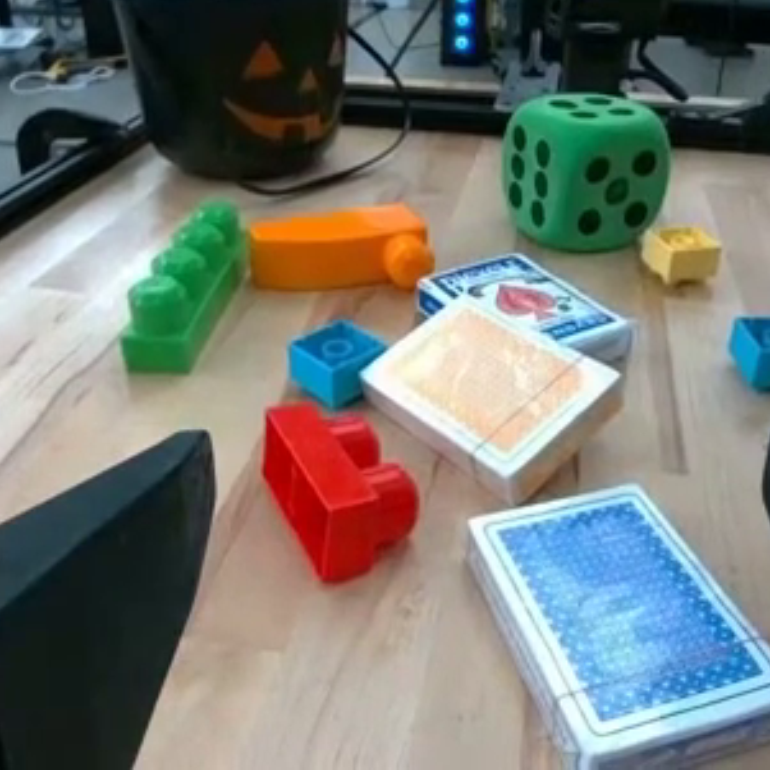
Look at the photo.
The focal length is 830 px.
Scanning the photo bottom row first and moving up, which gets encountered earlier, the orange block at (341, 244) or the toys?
The toys.
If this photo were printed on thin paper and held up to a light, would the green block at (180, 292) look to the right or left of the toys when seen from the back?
Right.
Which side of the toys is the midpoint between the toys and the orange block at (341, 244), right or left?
Left.
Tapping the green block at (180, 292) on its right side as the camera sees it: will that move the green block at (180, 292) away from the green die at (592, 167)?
Yes.
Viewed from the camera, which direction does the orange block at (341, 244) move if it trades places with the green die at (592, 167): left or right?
Right.
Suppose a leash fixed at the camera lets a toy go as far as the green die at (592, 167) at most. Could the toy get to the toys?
Yes.
